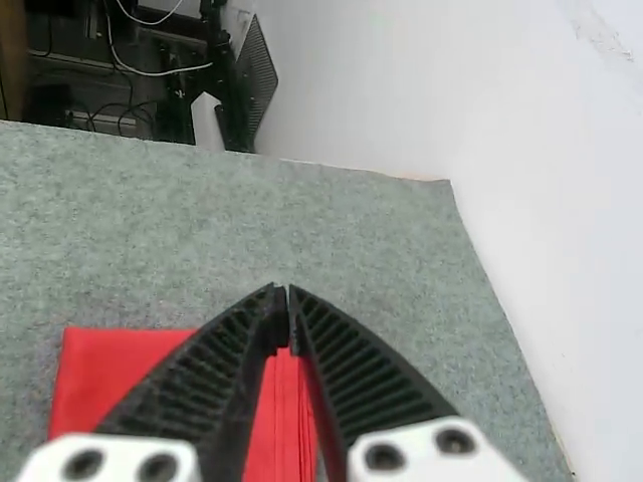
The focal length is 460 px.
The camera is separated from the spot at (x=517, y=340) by 0.474 m.
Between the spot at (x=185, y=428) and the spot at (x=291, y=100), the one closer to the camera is the spot at (x=185, y=428).
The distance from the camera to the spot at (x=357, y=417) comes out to 0.085 m.
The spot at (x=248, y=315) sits 0.116 m from the camera.
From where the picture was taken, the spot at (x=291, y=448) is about 0.327 m away.
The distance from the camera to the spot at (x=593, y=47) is 0.408 m.
